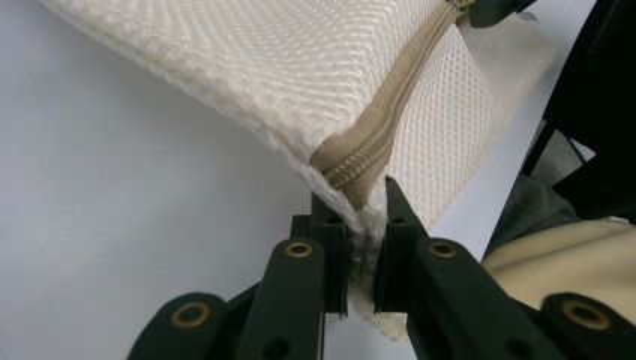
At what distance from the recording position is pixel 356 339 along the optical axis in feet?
0.338

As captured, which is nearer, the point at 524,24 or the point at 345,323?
the point at 345,323

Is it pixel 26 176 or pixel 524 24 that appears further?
pixel 524 24

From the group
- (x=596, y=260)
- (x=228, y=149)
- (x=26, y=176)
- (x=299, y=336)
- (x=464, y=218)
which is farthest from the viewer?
(x=596, y=260)

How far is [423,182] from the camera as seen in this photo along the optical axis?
5.30 inches

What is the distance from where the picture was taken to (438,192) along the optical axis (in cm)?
13.9

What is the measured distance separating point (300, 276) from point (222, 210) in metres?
0.063

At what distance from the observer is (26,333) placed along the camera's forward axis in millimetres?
82

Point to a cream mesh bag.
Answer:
(263,68)

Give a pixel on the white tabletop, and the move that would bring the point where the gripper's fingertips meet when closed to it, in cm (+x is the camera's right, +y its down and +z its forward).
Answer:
(113, 225), offset (-7.4, 0.8, -1.3)

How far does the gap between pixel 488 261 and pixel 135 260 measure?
0.227 meters

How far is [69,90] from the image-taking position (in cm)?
11.2

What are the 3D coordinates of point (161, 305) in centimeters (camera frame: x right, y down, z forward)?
(-4.6, 3.7, 9.6)

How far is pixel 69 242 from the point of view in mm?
94

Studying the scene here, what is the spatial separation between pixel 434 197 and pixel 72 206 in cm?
12.9

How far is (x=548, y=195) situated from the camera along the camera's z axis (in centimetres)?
26.5

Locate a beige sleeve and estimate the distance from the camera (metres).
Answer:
(563, 254), 0.216 metres

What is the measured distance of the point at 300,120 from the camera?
86 millimetres

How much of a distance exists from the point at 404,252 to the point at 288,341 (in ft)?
0.120

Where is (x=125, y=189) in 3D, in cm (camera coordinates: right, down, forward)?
(-6.2, 0.3, 10.5)
